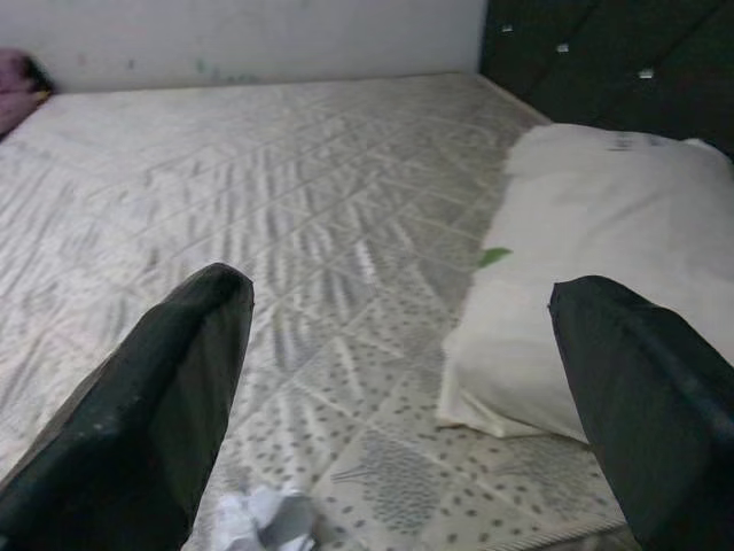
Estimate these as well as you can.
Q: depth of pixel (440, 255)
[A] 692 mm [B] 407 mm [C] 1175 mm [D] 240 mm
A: A
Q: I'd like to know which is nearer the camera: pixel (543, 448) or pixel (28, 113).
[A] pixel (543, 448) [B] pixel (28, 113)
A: A
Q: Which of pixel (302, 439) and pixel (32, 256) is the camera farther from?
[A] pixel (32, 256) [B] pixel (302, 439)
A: A
